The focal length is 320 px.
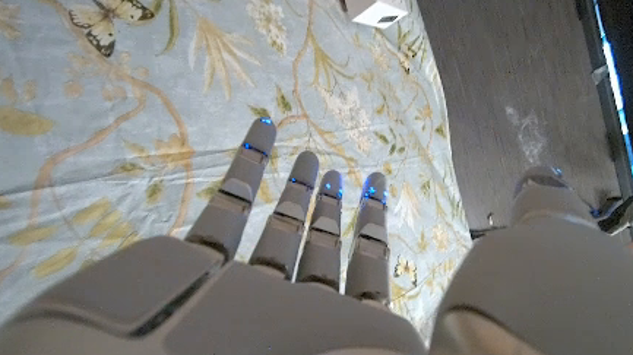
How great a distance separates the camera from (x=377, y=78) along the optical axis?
73.5cm

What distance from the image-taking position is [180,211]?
0.376 metres

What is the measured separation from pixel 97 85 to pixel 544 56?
1.846m

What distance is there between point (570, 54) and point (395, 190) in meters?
1.438

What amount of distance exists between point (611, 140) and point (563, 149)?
0.196 m

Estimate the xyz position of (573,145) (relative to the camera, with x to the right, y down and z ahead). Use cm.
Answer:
(131.0, -15.2, 154.7)

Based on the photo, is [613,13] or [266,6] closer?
[266,6]

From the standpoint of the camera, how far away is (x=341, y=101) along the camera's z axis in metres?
0.624

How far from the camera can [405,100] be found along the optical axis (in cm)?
80.3

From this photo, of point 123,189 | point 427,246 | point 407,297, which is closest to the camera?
point 123,189

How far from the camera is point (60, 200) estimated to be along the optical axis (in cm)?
31.1

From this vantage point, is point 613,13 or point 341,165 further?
point 613,13

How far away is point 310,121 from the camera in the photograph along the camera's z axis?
55.1cm

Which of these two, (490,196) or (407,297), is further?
(490,196)

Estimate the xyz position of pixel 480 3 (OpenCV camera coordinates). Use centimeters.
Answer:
(82.4, -79.8, 162.2)

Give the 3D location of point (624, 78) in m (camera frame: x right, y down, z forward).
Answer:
(1.426, -0.425, 1.406)

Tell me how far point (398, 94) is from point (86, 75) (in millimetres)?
613

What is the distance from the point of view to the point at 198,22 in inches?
17.87

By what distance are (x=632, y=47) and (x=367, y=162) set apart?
1591mm

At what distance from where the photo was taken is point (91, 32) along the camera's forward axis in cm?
36.6

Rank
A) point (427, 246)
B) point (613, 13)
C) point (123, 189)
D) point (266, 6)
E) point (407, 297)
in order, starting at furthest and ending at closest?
point (613, 13) → point (427, 246) → point (407, 297) → point (266, 6) → point (123, 189)

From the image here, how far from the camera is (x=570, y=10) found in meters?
1.454

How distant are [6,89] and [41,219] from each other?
105 millimetres
